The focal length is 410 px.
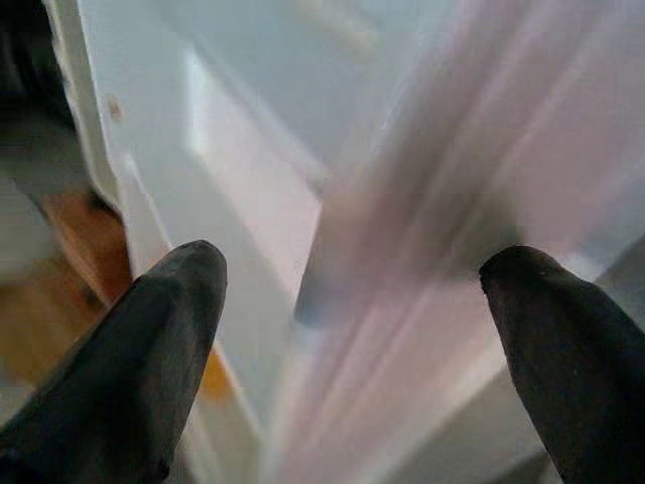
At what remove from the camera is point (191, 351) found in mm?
79

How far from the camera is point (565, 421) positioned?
0.233ft

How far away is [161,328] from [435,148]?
5.6cm

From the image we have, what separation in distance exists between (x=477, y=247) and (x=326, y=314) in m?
0.041

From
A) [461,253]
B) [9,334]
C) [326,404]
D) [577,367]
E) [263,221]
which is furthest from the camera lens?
[9,334]

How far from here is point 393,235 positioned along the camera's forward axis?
0.087m

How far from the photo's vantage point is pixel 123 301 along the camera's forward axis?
6.9 cm

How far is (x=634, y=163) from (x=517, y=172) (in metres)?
0.028

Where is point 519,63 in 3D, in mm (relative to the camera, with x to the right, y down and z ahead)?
(33, -29, 67)

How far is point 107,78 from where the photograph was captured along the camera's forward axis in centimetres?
33.3

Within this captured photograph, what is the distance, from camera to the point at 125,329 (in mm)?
62

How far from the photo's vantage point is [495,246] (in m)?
0.097

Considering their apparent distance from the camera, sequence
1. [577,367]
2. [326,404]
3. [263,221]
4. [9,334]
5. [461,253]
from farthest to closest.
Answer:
[9,334]
[263,221]
[326,404]
[461,253]
[577,367]

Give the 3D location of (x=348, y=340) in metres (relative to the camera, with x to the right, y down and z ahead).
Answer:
(0.007, 0.027, 0.111)

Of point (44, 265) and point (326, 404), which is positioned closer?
point (326, 404)

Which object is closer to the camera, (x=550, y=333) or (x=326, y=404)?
(x=550, y=333)

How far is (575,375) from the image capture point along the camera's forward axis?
68 mm

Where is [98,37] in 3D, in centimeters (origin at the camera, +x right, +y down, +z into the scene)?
(-17.0, -15.5, 30.7)

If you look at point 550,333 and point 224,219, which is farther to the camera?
point 224,219

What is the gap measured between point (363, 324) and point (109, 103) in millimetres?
341

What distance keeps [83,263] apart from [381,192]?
96.2cm

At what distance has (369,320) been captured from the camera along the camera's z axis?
10.7 centimetres
